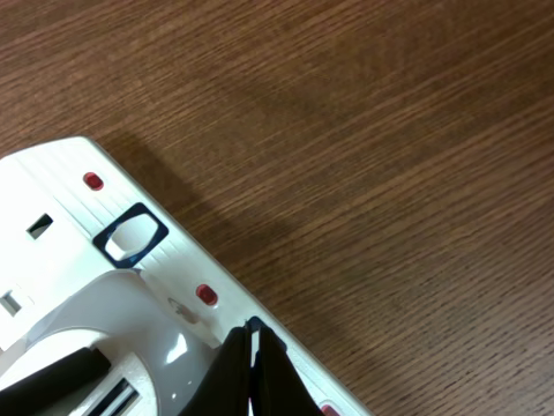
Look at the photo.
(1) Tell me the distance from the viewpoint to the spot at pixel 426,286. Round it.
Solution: 15 cm
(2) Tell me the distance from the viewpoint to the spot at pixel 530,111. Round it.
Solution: 16 cm
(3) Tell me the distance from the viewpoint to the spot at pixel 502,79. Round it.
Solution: 16 cm
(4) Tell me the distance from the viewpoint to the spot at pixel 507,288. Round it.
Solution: 15 cm
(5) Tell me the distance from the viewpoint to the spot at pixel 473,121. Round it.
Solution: 16 cm
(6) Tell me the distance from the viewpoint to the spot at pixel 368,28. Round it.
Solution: 16 cm
